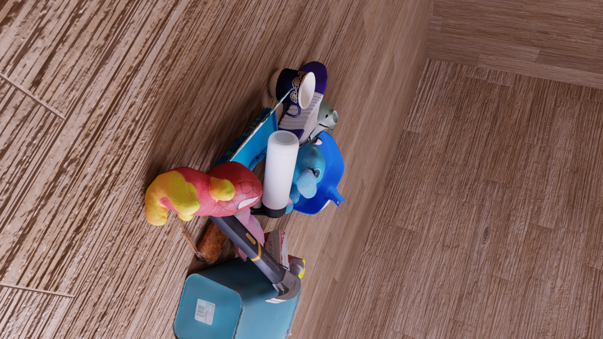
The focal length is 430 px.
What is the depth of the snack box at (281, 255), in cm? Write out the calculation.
Edge pixels: (277, 229), (286, 336)
Physical size across the line of sight ≈ 27.9 cm
Size in the image = √((286 - 277)² + (336 - 229)²) = 107 px
Distance from the camera = focal length × physical size / size in the image = 430 × 27.9 / 107 = 112.1 cm
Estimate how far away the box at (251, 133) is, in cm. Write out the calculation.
Edge pixels: (282, 98), (225, 162)
Physical size across the line of sight ≈ 18.6 cm
Size in the image = √((282 - 225)² + (162 - 98)²) = 86 px
Distance from the camera = focal length × physical size / size in the image = 430 × 18.6 / 86 = 93.0 cm
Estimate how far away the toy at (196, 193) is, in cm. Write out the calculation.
Edge pixels: (144, 199), (261, 183)
Physical size across the line of sight ≈ 20.5 cm
Size in the image = √((261 - 144)² + (199 - 183)²) = 118 px
Distance from the camera = focal length × physical size / size in the image = 430 × 20.5 / 118 = 74.7 cm
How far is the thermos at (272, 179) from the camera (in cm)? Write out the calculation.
Edge pixels: (287, 131), (267, 216)
Physical size across the line of sight ≈ 20.5 cm
Size in the image = √((287 - 267)² + (216 - 131)²) = 87 px
Distance from the camera = focal length × physical size / size in the image = 430 × 20.5 / 87 = 101.3 cm
